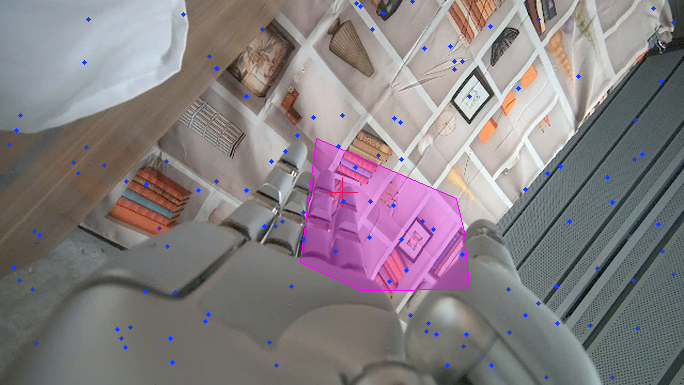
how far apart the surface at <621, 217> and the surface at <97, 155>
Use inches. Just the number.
72.1
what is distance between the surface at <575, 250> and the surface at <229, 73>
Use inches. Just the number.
63.5
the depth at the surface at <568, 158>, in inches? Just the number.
55.2
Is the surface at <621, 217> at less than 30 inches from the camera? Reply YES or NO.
NO
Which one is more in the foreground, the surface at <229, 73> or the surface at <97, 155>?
surface at <97, 155>
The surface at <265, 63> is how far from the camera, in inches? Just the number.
20.3
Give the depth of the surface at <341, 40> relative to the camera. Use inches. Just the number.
21.7
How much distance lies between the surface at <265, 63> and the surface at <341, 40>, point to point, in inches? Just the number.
7.1
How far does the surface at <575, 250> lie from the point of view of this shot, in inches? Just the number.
46.7
